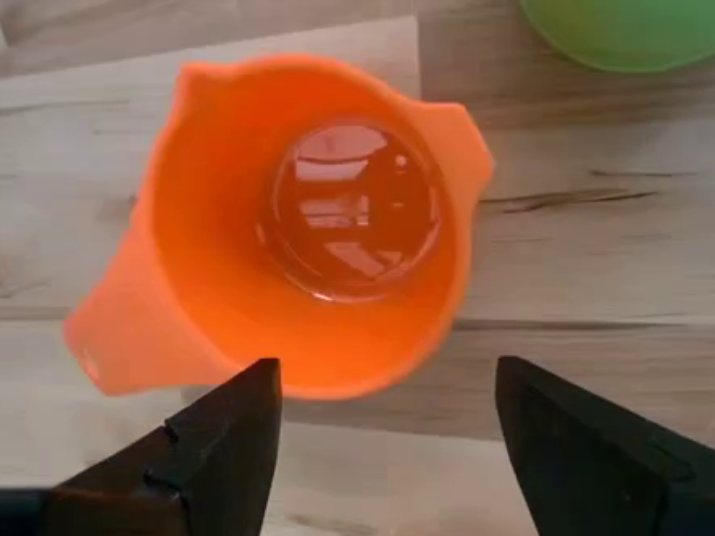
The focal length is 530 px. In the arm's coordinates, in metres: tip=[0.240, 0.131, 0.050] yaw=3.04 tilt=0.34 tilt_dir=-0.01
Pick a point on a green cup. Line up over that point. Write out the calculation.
Green cup: at (623, 34)
Spot straight below the gripper: (412, 346)
Gap right in the image ≈ 0.035 m
Gap up in the image ≈ 0.067 m
Image right, in the arm's axes = (cos(yaw), sin(yaw)) = (cos(3.04), sin(3.04)) = (-0.995, 0.101)
Image up, in the arm's axes = (-sin(yaw), cos(yaw)) = (-0.101, -0.995)
Move = gap right * image right + gap up * image up = 0.035 * (-0.995, 0.101) + 0.067 * (-0.101, -0.995) = (-0.042, -0.063) m
Target = tip + move = (0.240, 0.131) + (-0.042, -0.063) = (0.198, 0.068) m
Length of the move = sqrt((-0.042)^2 + (-0.063)^2) = 0.076 m
Already lined up (within 0.02 m)? 0.076 >= 0.02, so no
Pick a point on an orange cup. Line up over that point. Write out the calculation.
Orange cup: at (291, 260)
Spot straight below the gripper: (412, 346)
Gap right in the image ≈ -0.049 m
Gap up in the image ≈ 0.003 m
Image right, in the arm's axes = (cos(yaw), sin(yaw)) = (cos(3.04), sin(3.04)) = (-0.995, 0.101)
Image up, in the arm's axes = (-sin(yaw), cos(yaw)) = (-0.101, -0.995)
Move = gap right * image right + gap up * image up = -0.049 * (-0.995, 0.101) + 0.003 * (-0.101, -0.995) = (0.048, -0.008) m
Target = tip + move = (0.240, 0.131) + (0.048, -0.008) = (0.288, 0.123) m
Length of the move = sqrt(0.048^2 + (-0.008)^2) = 0.049 m
Already lined up (within 0.02 m)? 0.049 >= 0.02, so no
